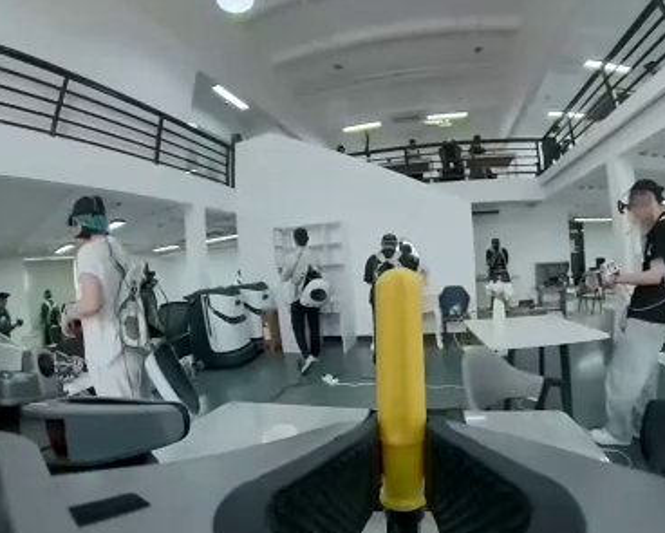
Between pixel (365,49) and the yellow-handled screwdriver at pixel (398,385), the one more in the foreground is the yellow-handled screwdriver at pixel (398,385).
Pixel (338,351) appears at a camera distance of three hundred ninety-two centimetres.
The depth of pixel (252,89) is five hundred eighty-eight centimetres.
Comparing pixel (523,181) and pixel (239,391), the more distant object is pixel (523,181).
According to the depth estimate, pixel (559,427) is forty-nine centimetres from the camera.
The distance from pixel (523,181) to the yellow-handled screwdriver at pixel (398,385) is six hundred thirteen centimetres.
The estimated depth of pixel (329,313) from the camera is four hundred thirty-six centimetres.
